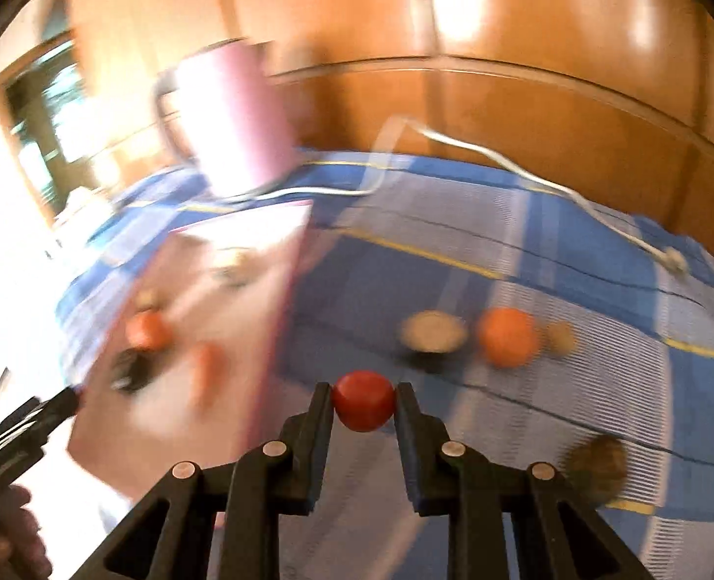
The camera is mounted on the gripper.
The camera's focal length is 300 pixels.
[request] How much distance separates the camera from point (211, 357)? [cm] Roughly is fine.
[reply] I'd say 19cm.
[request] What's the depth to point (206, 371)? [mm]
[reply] Point (206, 371) sits about 190mm away.
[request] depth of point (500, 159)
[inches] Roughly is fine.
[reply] About 13in.
